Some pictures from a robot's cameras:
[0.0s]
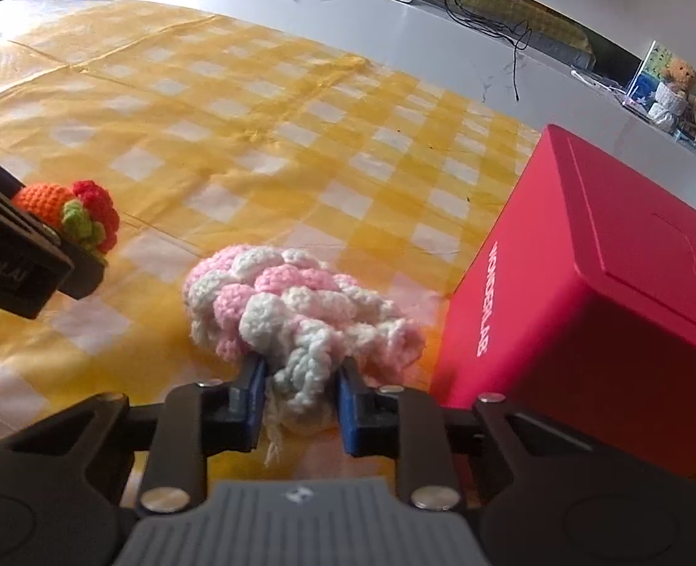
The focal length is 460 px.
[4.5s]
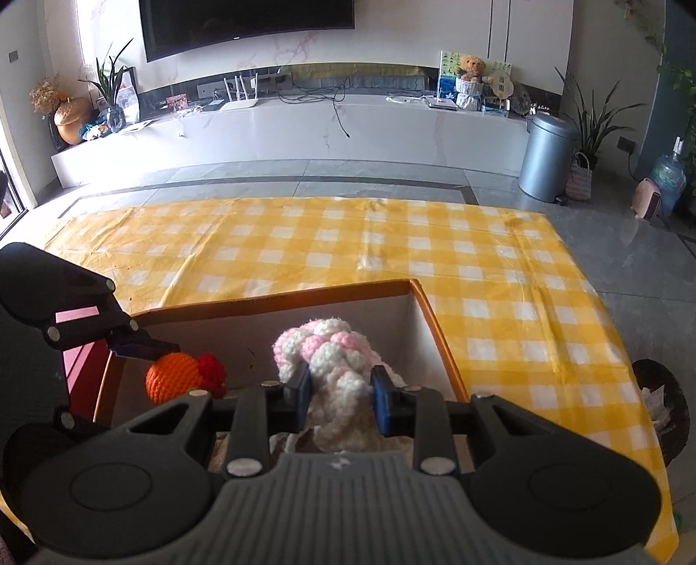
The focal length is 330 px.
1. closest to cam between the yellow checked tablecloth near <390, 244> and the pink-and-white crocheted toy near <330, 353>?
The pink-and-white crocheted toy
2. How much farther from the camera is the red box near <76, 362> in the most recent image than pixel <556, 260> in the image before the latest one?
3.5cm
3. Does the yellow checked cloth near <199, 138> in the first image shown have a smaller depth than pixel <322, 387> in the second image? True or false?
False
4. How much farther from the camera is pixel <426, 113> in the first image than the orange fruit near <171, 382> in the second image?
24.8cm
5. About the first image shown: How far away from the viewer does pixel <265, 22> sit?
152.0cm
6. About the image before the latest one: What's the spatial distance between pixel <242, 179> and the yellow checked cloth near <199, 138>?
5.5cm
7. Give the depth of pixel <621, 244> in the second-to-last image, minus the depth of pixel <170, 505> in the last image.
8.1cm
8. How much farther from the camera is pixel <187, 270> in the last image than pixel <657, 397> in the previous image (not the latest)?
26.8cm
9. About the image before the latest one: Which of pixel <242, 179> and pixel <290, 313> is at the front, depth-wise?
Pixel <290, 313>
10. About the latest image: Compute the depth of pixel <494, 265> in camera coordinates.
38.6cm
